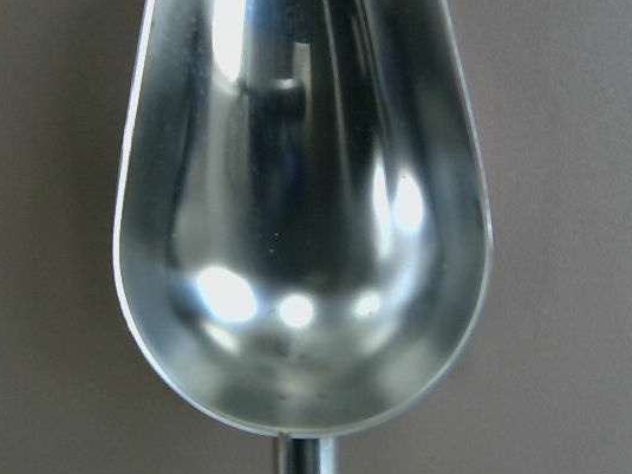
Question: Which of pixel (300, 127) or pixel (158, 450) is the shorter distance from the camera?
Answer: Pixel (300, 127).

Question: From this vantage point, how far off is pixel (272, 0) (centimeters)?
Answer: 16.2 cm.

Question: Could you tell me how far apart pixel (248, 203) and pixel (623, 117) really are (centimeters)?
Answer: 12.2 cm.

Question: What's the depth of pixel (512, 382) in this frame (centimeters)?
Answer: 19.6 cm.

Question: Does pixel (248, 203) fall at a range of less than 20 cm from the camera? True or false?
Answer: True.

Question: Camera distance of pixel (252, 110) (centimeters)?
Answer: 16.7 cm.

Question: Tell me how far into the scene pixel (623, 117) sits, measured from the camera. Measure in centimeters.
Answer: 17.5 cm.

